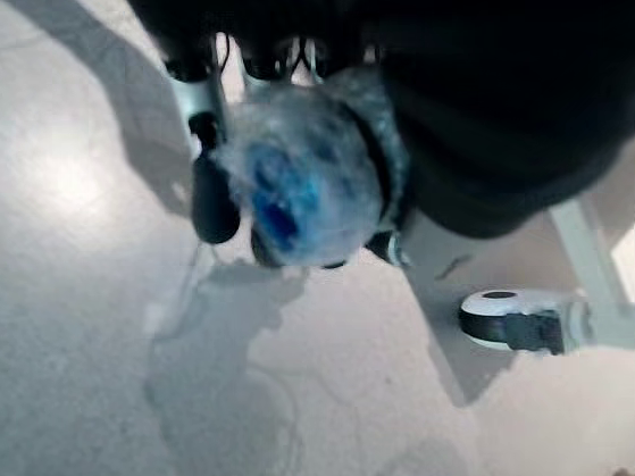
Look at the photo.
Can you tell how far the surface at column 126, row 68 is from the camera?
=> 38.3 centimetres
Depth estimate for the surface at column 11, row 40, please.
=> 34.5 centimetres
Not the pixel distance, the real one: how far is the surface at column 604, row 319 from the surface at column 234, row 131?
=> 51.3 centimetres
